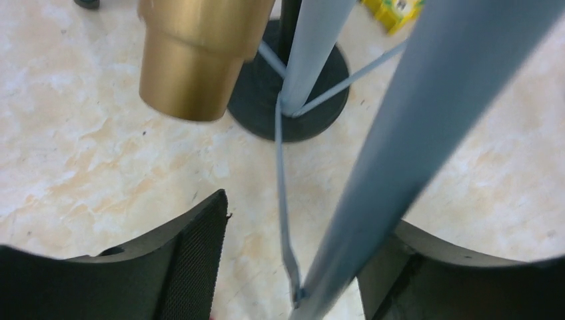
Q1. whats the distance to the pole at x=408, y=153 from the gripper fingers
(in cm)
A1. 9.7 cm.

